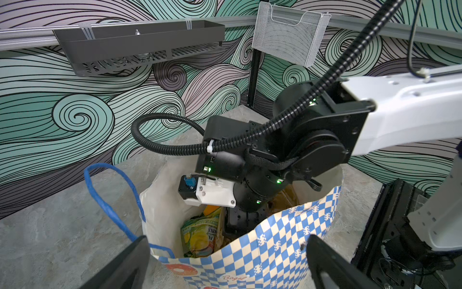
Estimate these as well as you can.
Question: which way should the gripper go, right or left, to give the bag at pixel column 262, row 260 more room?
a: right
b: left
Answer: b

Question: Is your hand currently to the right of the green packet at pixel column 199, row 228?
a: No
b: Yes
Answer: b

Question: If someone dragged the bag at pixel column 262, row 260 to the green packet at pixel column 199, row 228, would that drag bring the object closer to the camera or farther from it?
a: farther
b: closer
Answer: a

